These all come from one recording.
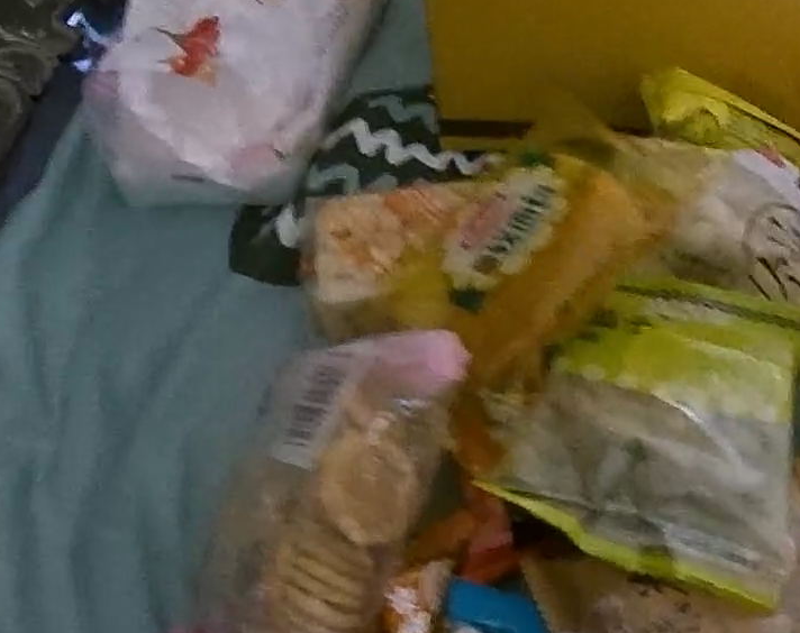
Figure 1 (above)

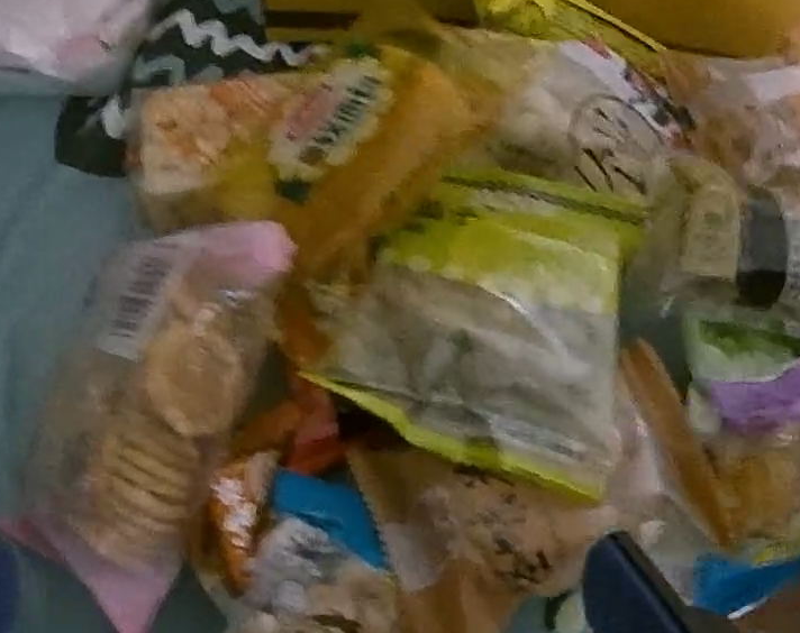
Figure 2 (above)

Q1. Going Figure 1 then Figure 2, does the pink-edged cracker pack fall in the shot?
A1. No.

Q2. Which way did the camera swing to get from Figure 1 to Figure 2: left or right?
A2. Right.

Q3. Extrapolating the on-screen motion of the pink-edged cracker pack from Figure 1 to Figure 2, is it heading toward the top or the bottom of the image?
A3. The top.

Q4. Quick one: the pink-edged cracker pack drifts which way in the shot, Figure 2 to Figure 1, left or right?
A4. Right.

